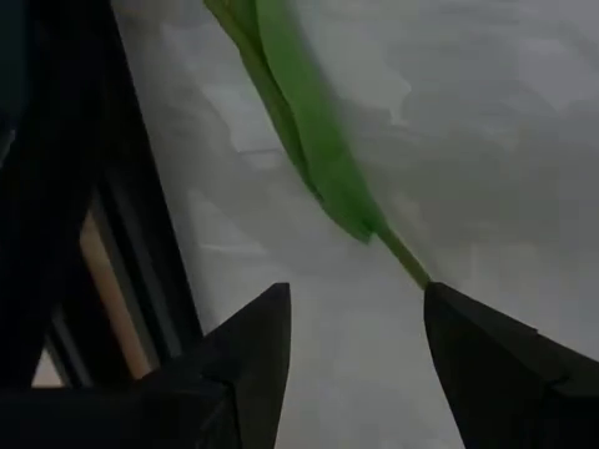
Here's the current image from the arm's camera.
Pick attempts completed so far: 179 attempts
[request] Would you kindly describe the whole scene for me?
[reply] A green, leafy item with a thin stalk lies diagonally on a pale, slightly shiny surface. Two dark gripper fingers reach in from the bottom, with the tip of the stalk near the right one. Dark, long-edged shapes fill the left side of the view.
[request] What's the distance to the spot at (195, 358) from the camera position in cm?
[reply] 6.5
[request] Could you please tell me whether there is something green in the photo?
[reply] Yes, there is a long green leafy item in view.
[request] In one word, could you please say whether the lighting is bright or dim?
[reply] Dim
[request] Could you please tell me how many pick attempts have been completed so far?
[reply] So far, 179 pick attempts have been completed.
